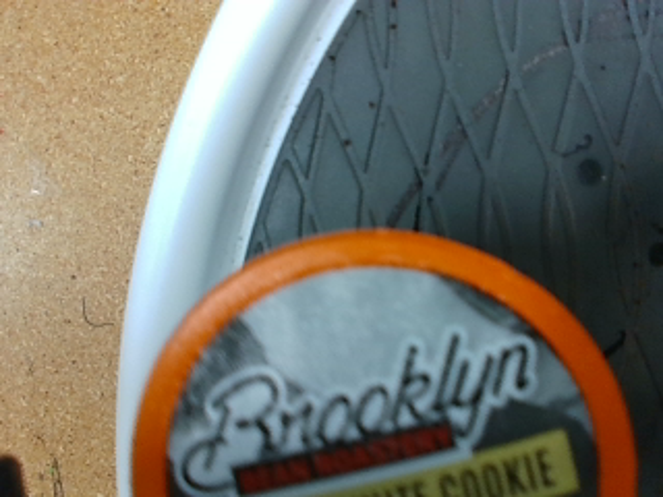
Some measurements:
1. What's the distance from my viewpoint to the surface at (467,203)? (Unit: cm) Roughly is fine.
roughly 10 centimetres
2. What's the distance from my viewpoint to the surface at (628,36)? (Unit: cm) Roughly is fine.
roughly 10 centimetres
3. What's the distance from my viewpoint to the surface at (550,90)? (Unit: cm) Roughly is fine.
roughly 10 centimetres
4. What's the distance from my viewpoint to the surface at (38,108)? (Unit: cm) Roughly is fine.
roughly 30 centimetres
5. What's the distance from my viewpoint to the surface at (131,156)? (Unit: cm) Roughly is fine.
roughly 29 centimetres
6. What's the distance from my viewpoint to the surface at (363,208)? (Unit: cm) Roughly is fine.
roughly 11 centimetres
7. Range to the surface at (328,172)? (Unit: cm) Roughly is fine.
roughly 11 centimetres
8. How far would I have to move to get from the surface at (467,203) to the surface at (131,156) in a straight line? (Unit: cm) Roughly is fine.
roughly 23 centimetres
